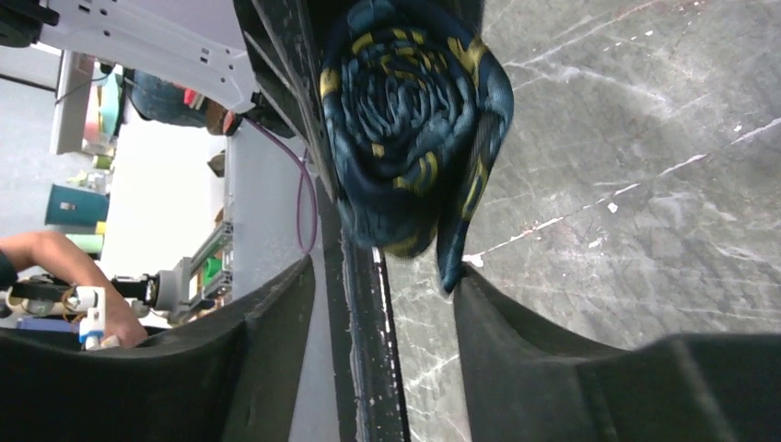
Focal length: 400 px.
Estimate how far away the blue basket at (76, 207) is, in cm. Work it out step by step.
Physical size ≈ 20.9 cm
Opposite edges: (74, 224), (81, 189)
Size in pixels = √((81 − 74)² + (224 − 189)²) = 36 px
Depth = focal length × physical size / size in pixels = 400 × 20.9 / 36 = 232.2 cm
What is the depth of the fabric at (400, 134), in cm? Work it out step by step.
Physical size ≈ 5.9 cm
Opposite edges: (324, 110), (493, 164)
Size in pixels = √((493 − 324)² + (164 − 110)²) = 177 px
Depth = focal length × physical size / size in pixels = 400 × 5.9 / 177 = 13.3 cm
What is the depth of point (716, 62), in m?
0.251
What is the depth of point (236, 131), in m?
1.027
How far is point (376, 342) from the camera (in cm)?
46.1
